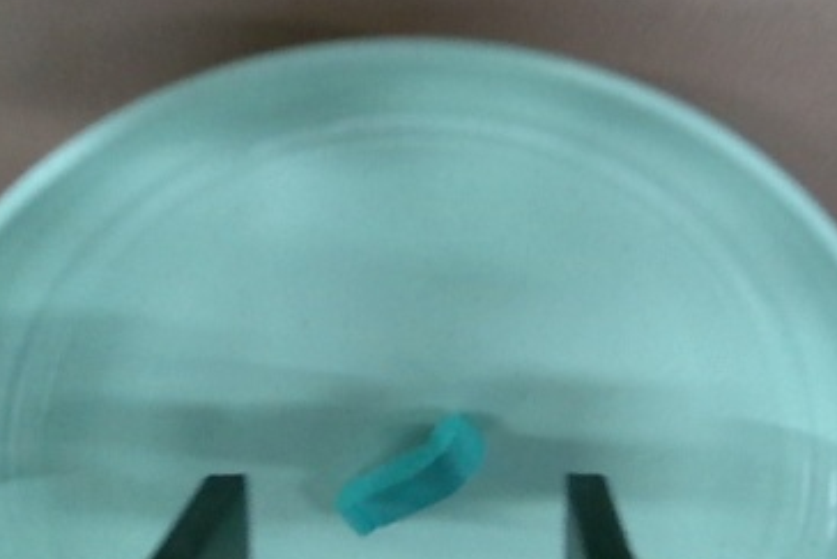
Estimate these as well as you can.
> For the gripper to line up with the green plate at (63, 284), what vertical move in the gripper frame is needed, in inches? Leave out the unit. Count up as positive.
1.7
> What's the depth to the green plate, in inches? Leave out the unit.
6.4
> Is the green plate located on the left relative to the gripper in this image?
yes
